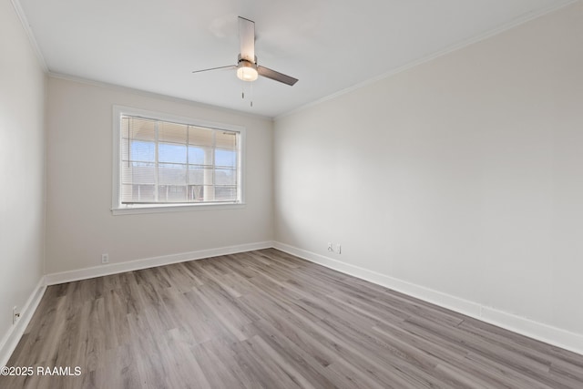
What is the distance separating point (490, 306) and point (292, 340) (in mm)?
1869

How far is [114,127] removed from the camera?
3.57 m

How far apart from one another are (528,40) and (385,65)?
1234 millimetres

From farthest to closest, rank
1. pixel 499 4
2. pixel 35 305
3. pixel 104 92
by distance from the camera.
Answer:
pixel 104 92, pixel 35 305, pixel 499 4

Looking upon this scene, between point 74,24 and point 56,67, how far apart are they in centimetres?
121

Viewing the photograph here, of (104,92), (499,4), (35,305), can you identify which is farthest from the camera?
(104,92)

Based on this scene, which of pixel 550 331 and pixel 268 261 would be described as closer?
pixel 550 331

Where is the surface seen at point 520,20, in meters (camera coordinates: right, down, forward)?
(1.95, -1.48, 2.11)

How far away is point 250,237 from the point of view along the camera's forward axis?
4.92 meters

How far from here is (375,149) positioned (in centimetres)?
327

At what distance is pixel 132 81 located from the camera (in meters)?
3.38

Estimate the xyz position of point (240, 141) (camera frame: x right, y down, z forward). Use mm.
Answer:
(-997, -1023, 4820)

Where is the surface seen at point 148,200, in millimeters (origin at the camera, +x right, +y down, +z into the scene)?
(-2257, 100, 3914)

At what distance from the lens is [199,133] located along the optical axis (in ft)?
14.4

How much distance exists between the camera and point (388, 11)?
6.72 ft

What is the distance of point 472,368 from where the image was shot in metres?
1.72

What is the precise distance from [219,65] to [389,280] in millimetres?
3339

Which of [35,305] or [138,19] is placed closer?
[138,19]

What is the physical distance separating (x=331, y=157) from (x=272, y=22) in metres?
2.12

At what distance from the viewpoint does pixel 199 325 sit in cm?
225

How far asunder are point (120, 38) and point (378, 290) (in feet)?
12.7

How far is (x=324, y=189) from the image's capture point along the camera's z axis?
159 inches

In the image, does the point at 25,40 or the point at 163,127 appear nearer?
the point at 25,40
